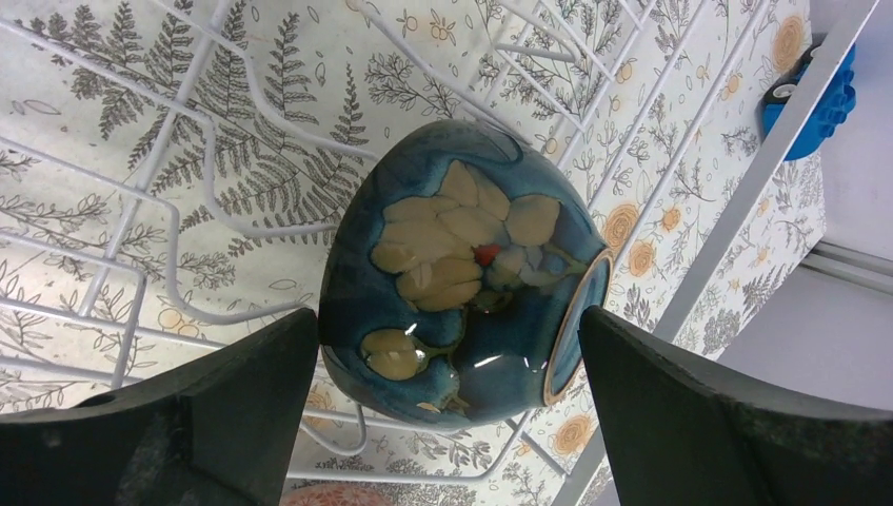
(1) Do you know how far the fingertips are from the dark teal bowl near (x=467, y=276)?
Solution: The gap between the jaw tips and the dark teal bowl near (x=467, y=276) is about 2.4 centimeters.
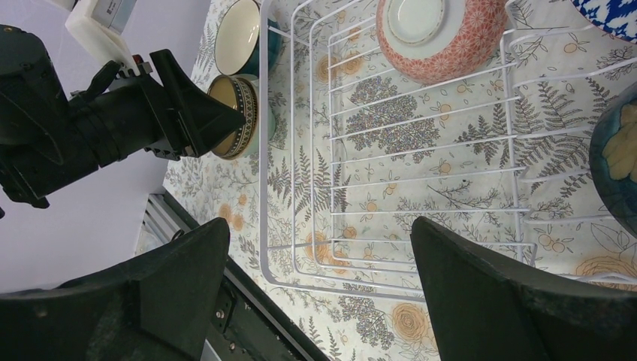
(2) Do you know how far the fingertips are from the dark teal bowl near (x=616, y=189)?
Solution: The gap between the jaw tips and the dark teal bowl near (x=616, y=189) is about 16.1 centimeters.
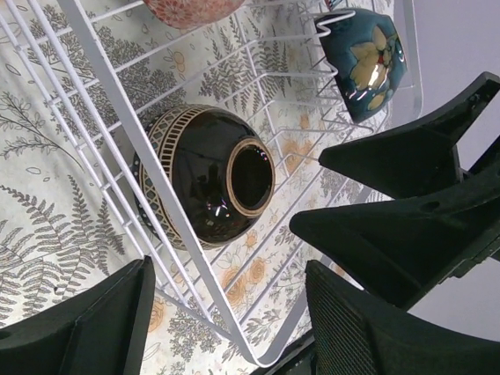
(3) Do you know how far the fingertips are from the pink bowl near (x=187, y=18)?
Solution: The gap between the jaw tips and the pink bowl near (x=187, y=18) is about 19.4 centimeters.
